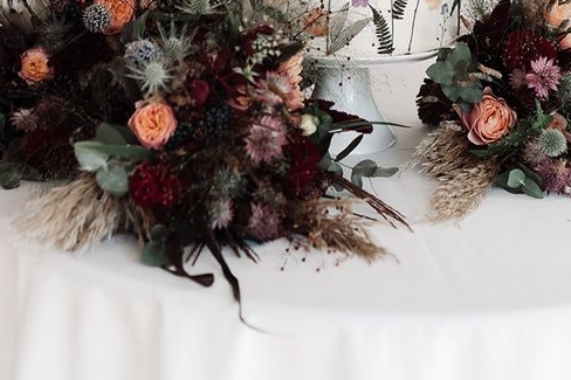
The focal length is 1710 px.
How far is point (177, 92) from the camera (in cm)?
165.8
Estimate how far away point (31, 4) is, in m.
1.90
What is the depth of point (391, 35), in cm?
187.9
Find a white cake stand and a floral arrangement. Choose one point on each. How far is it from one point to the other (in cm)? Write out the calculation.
White cake stand: pixel (357, 96), depth ≈ 197.0 cm
Floral arrangement: pixel (543, 90), depth ≈ 183.3 cm
Offset across the image ≈ 19.6 cm
Depth offset = 197.0 - 183.3 = 13.7 cm
Straight-line distance = √(offset across the image² + depth offset²) = √(19.6² + 13.7²) = 23.9 cm
